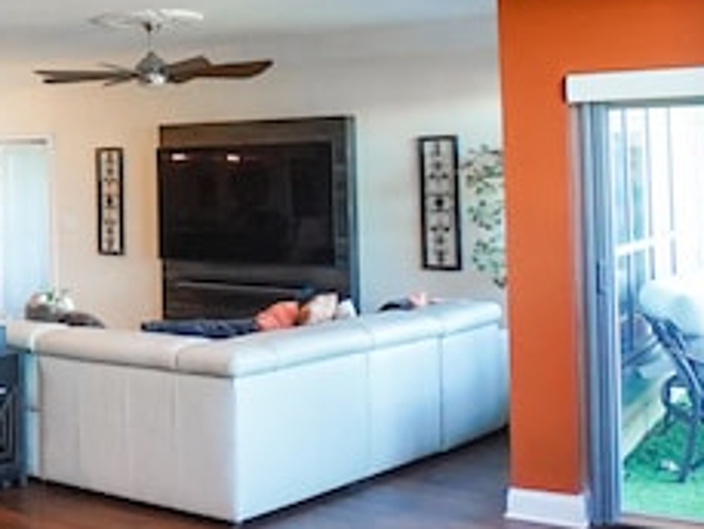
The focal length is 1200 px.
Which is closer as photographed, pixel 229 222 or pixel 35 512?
pixel 35 512

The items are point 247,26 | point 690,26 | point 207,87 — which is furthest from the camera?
point 207,87

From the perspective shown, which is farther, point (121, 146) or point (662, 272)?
point (121, 146)

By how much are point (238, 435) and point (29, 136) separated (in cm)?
688

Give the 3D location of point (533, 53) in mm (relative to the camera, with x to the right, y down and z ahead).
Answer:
(805, -966, 5978)

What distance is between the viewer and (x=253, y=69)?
24.5 ft

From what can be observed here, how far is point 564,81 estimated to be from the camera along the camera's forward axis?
19.4ft

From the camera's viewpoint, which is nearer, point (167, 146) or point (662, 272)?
point (662, 272)

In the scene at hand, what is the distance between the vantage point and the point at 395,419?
6.88 meters

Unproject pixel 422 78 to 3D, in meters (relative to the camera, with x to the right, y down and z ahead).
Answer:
(0.50, -1.42, 9.70)

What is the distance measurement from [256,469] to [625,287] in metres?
1.94

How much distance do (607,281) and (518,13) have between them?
132 centimetres

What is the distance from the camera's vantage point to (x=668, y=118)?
5.95 metres

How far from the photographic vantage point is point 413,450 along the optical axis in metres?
7.08

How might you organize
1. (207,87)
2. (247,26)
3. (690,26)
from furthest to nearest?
(207,87) → (247,26) → (690,26)

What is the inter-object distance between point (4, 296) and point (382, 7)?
559cm

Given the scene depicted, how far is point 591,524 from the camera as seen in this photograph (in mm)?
5937

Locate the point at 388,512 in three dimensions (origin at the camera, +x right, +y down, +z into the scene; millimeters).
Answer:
(176, 1230, 6057)

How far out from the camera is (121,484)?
6.05 m

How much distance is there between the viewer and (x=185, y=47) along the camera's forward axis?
1013 cm

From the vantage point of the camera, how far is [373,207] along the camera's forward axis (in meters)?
9.89

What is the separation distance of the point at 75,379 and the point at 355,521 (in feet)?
5.39

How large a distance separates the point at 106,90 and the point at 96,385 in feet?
18.7
